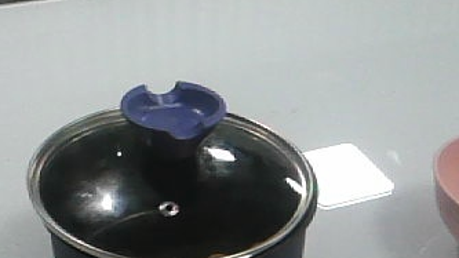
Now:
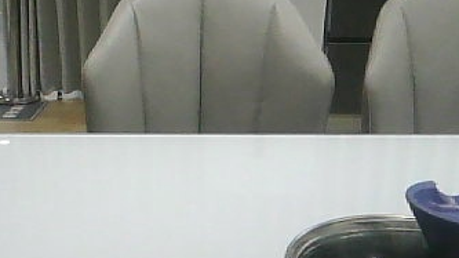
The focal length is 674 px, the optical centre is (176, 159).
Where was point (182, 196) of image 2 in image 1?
out of view
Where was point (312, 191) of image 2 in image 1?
[65, 63]
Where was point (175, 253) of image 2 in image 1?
out of view
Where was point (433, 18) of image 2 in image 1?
out of view
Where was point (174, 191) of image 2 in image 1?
out of view
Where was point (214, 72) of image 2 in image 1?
out of view
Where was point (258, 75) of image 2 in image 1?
out of view
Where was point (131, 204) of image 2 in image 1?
out of view
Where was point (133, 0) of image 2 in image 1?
out of view
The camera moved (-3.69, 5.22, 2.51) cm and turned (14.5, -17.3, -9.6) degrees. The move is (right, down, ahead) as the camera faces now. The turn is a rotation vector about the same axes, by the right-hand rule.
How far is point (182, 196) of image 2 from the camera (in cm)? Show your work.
Match in image 1: out of view, so can't triangulate
Depth by eye ≈ 71.0 cm
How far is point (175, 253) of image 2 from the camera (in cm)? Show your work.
Match in image 1: out of view, so can't triangulate
Depth by eye ≈ 58.9 cm
